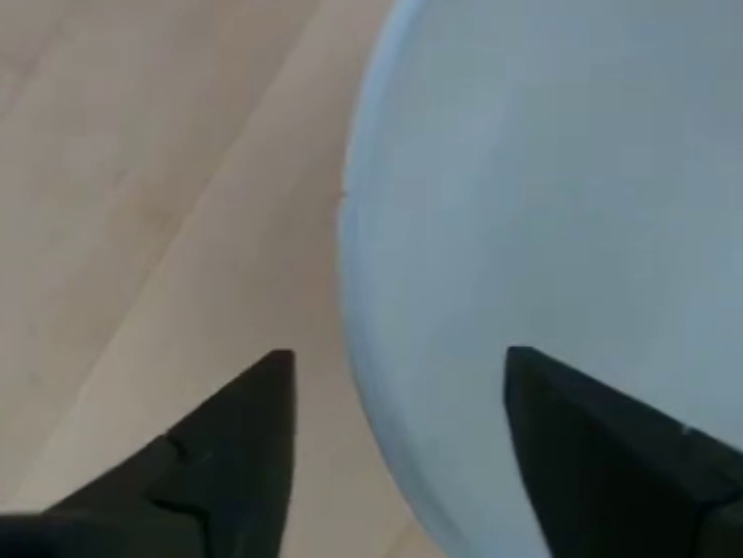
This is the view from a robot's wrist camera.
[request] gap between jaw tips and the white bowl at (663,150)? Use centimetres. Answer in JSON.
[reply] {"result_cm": 8.9}
